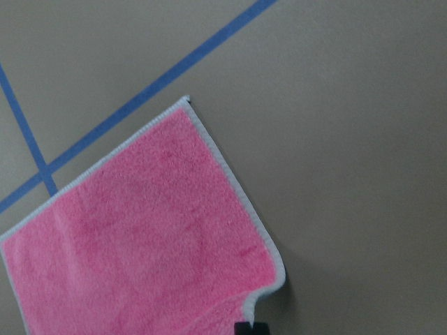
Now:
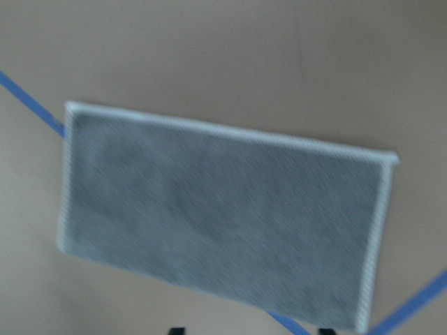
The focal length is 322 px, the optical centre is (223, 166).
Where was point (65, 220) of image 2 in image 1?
out of view
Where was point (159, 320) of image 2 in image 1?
out of view
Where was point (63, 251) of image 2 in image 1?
out of view
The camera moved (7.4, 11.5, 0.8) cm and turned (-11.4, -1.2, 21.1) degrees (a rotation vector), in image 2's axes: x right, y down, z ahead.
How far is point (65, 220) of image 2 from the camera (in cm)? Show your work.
In image 1: out of view, so can't triangulate
Depth by eye: about 30.9 cm
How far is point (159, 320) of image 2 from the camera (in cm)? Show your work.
In image 1: out of view, so can't triangulate
Depth by eye: about 30.6 cm
